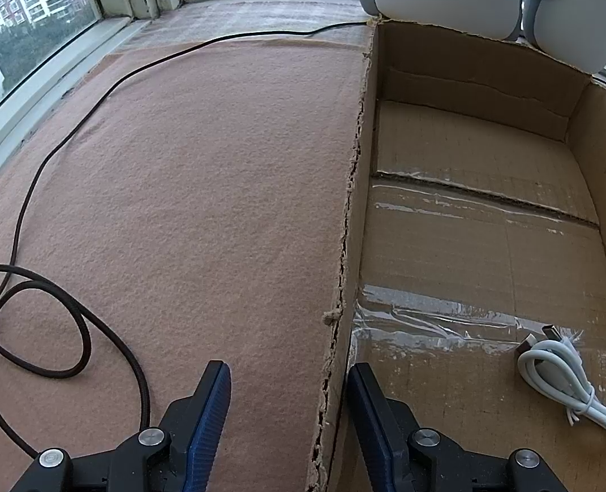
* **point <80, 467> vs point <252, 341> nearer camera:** point <80, 467>
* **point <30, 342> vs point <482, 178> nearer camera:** point <30, 342>
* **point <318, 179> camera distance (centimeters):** 19
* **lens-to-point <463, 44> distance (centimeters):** 18
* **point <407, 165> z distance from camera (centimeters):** 19
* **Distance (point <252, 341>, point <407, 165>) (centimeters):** 12
